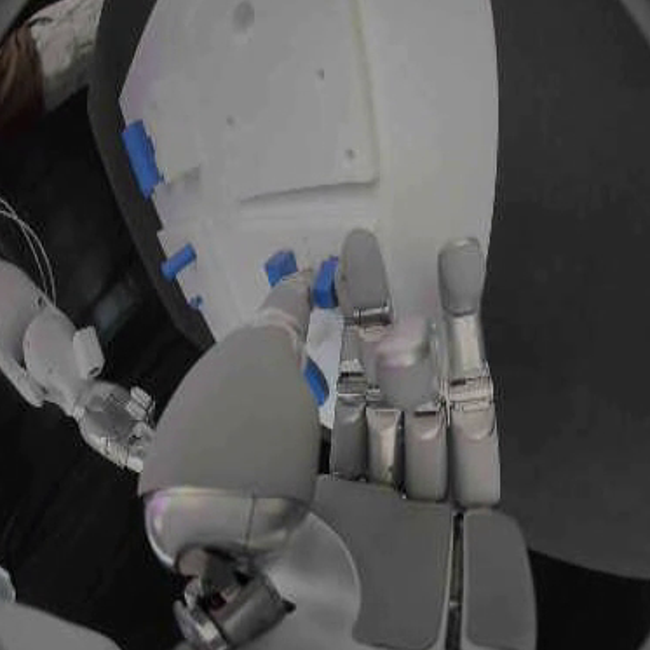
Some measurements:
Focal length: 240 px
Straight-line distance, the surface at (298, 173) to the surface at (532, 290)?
122 millimeters
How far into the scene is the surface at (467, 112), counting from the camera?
66 millimeters
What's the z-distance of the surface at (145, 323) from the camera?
1080 millimeters
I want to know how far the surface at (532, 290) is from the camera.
82 millimeters
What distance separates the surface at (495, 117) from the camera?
61 millimeters
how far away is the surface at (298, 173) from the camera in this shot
114 millimeters
